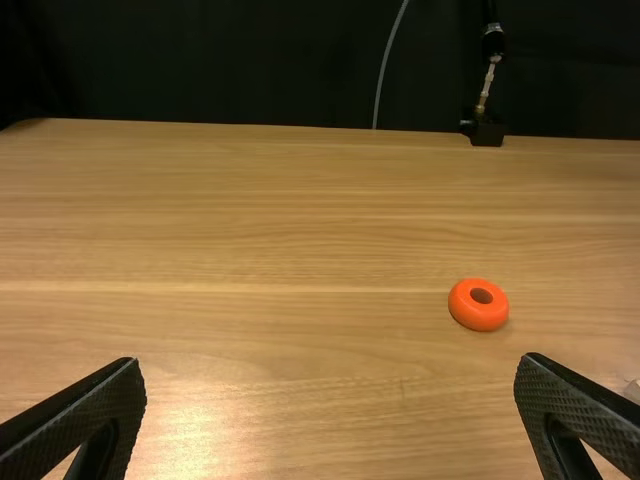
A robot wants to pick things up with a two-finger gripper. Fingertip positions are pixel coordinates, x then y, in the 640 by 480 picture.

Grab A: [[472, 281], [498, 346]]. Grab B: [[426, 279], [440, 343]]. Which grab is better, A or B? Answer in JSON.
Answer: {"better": "A", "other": "misses"}

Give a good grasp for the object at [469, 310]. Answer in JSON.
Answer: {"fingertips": [[434, 294], [519, 330]]}

